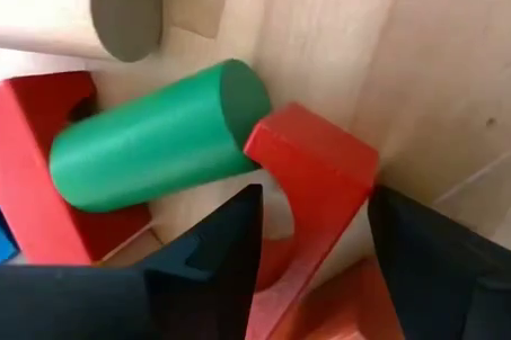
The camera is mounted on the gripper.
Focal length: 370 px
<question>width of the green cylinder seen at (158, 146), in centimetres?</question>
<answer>3 centimetres</answer>
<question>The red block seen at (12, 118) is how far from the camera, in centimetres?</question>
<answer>11 centimetres</answer>
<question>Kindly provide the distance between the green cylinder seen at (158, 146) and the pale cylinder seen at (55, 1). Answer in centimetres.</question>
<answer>4 centimetres</answer>
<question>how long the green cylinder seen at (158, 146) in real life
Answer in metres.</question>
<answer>0.07 metres</answer>
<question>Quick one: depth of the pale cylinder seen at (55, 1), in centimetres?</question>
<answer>9 centimetres</answer>
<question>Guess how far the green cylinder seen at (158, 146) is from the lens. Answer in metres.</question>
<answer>0.09 metres</answer>
